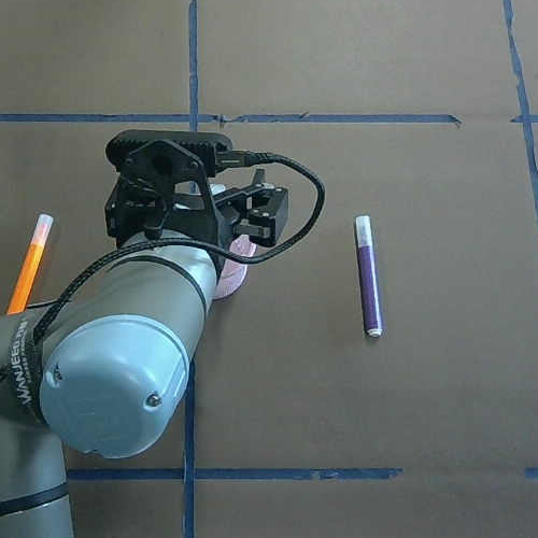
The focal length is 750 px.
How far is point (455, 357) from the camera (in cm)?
79.9
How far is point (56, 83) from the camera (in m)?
0.912
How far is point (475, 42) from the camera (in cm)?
94.0
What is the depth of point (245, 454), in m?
0.764
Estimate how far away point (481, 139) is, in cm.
89.3
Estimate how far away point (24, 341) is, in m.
0.444
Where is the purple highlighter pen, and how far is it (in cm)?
(364, 225), 85.2 cm
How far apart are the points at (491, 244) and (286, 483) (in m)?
0.348
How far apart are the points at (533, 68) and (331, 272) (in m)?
0.371
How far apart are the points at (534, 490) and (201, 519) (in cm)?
33.4
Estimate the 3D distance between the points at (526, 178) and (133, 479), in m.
0.552
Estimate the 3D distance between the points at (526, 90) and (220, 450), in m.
0.559
